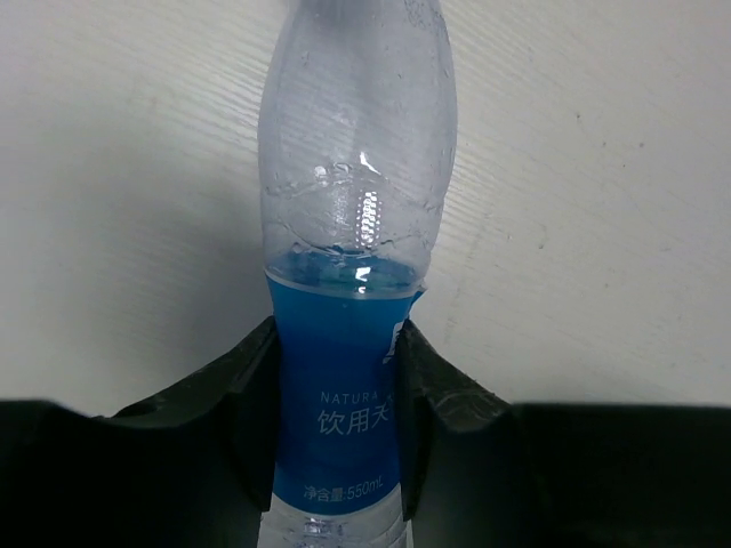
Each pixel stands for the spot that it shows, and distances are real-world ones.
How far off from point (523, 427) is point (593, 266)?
8.06 inches

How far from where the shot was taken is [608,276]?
0.22 metres

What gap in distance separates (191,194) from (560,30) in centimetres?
17.0

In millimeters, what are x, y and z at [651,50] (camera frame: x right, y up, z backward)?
(133, 102, -199)

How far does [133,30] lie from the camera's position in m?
0.16

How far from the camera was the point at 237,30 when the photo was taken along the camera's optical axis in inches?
6.61

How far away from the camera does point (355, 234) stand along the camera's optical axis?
0.14 m

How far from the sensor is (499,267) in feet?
0.68

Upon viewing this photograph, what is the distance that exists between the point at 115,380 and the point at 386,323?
12.8cm

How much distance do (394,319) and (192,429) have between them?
0.07 meters

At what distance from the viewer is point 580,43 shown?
193 mm

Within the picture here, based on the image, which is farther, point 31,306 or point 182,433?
point 31,306

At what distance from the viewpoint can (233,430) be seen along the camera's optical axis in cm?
8.4

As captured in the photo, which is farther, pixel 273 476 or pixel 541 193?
pixel 541 193

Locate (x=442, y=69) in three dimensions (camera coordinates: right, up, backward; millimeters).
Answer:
(34, 83, -178)

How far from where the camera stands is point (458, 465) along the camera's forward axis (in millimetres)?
54

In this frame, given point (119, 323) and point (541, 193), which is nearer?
point (119, 323)

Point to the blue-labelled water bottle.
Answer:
[356,206]
